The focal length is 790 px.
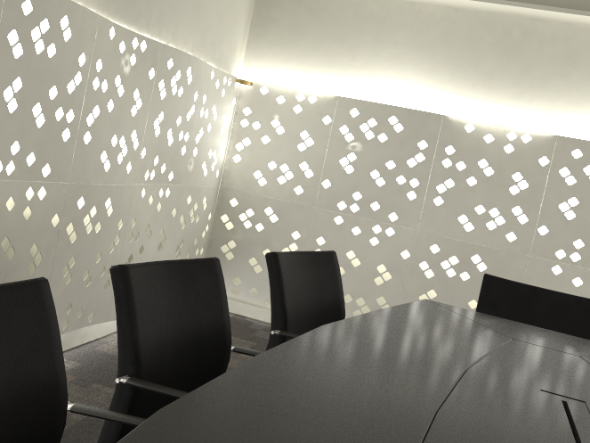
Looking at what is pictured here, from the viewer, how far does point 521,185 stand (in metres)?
4.45

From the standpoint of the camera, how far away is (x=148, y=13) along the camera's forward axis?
135 inches

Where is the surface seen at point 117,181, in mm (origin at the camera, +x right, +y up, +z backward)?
(-762, 172, -3346)

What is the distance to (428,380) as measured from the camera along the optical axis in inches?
64.0

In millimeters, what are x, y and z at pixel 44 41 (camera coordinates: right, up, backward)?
(-846, 607, -2594)

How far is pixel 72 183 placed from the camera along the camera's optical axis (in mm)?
3008

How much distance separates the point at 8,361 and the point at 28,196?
1.75m

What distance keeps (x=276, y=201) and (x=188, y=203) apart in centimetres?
52

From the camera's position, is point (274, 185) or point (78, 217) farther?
point (274, 185)

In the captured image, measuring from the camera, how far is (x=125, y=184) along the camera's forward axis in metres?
3.43

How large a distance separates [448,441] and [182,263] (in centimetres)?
79

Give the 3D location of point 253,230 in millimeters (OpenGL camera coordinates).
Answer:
(-249, -52, -4673)

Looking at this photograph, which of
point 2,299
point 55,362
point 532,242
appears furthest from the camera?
point 532,242

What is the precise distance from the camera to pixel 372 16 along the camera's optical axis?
15.1ft

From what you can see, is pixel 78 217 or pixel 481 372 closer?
pixel 481 372

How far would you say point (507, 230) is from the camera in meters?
4.33

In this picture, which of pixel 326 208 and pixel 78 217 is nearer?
pixel 78 217

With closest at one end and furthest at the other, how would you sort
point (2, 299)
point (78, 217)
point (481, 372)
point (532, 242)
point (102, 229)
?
point (2, 299)
point (481, 372)
point (78, 217)
point (102, 229)
point (532, 242)

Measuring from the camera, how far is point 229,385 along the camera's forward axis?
130 centimetres

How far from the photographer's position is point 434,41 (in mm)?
4534

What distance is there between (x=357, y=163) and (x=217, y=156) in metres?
0.80

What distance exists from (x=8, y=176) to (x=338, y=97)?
2334mm

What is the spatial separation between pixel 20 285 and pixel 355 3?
12.2 feet
